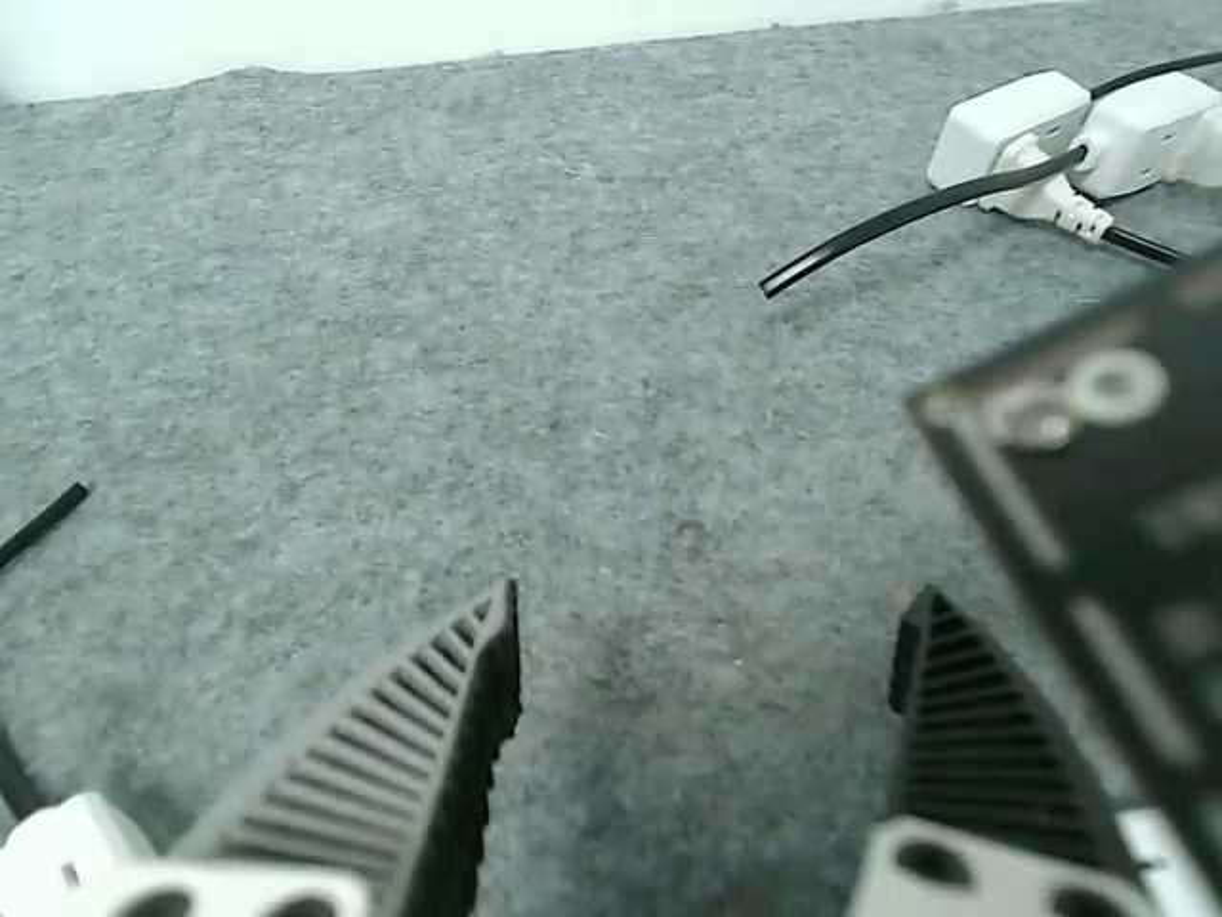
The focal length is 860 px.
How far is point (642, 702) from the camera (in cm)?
18.4
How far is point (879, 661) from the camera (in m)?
0.188
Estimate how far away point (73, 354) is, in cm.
26.7
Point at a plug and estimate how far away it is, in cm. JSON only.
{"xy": [1142, 132], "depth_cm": 27.0}
